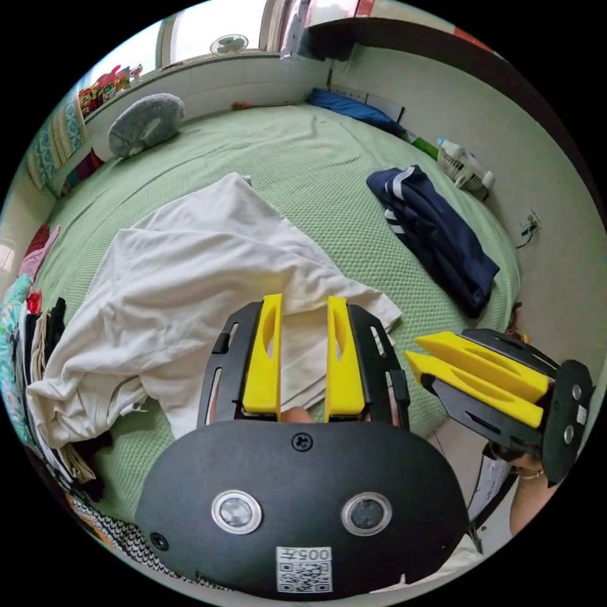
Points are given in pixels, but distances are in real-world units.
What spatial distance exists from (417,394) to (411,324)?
0.096 m

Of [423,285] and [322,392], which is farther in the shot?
[423,285]

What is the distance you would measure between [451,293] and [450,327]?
0.061 metres

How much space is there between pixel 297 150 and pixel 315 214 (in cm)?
28.2

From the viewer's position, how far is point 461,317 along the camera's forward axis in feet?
0.763

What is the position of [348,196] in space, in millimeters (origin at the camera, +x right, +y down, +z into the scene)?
(81, -209, 292)

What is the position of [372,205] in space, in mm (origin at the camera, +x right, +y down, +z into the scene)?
(127, -195, 290)

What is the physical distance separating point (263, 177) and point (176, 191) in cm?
19.9

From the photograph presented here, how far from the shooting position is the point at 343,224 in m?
0.265

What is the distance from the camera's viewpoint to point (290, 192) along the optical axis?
29.1 centimetres

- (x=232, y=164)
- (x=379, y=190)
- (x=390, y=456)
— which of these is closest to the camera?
(x=390, y=456)

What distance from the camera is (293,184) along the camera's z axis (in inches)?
11.83

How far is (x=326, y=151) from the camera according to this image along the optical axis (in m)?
0.375

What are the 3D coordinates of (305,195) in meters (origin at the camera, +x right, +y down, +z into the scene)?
(0.000, -0.205, 0.287)

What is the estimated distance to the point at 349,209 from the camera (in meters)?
0.279

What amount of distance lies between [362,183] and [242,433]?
0.437 meters

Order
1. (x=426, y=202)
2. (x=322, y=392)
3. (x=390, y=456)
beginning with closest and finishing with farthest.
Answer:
(x=390, y=456)
(x=322, y=392)
(x=426, y=202)

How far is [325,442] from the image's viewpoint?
4.6cm

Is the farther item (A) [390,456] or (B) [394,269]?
(B) [394,269]

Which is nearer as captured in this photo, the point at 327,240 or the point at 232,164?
the point at 327,240

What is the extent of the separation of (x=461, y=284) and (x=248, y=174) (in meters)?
0.450

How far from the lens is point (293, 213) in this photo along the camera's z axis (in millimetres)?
268

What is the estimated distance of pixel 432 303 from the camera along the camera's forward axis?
0.768 feet
